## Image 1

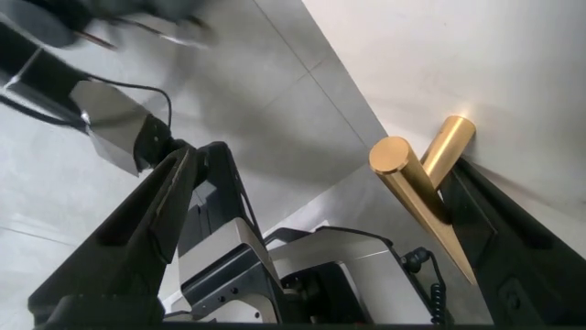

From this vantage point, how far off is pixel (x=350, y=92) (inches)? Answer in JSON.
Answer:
{"value_in": 27.1}
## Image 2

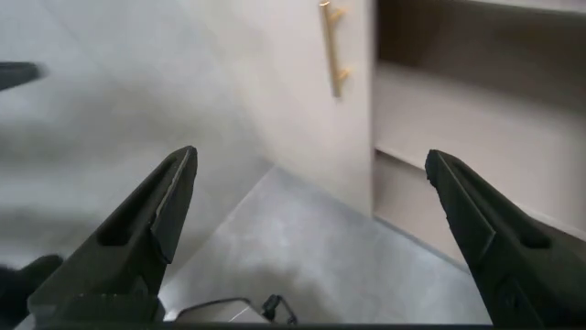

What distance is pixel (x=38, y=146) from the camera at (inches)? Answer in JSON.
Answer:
{"value_in": 20.9}
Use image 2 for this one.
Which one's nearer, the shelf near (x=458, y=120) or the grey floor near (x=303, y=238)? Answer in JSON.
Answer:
{"value": "shelf"}
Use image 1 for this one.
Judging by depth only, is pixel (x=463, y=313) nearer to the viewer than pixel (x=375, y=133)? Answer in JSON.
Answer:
{"value": true}
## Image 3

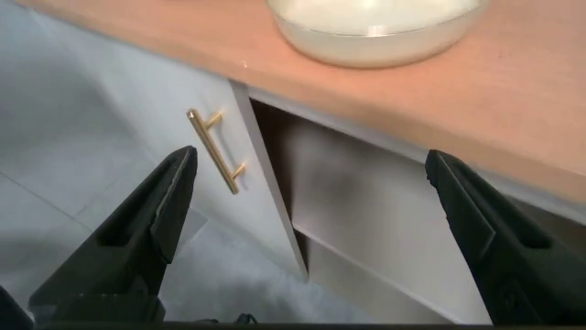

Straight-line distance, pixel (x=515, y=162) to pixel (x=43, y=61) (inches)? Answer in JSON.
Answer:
{"value_in": 24.5}
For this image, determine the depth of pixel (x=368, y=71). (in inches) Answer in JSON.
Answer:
{"value_in": 6.9}
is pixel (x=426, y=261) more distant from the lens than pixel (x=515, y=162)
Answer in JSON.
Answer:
{"value": true}
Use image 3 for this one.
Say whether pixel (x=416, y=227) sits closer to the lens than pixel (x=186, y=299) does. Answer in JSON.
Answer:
{"value": true}
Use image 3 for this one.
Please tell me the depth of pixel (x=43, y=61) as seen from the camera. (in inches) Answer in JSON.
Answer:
{"value_in": 18.6}
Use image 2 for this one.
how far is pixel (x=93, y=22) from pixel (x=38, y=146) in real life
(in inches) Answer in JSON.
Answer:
{"value_in": 9.5}
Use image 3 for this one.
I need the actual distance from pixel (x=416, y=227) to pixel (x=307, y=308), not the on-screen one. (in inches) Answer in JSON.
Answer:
{"value_in": 17.5}
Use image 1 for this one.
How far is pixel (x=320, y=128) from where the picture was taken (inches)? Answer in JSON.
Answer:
{"value_in": 29.3}
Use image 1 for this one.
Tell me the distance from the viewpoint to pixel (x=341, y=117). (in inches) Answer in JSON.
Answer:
{"value_in": 28.8}
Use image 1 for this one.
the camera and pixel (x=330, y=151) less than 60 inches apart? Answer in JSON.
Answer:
{"value": true}
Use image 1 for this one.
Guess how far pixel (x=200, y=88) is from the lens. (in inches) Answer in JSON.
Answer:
{"value_in": 24.4}
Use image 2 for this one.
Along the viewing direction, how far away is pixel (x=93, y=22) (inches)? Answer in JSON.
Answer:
{"value_in": 19.4}
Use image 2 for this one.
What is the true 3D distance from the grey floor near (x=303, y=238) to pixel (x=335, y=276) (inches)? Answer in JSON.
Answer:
{"value_in": 5.8}
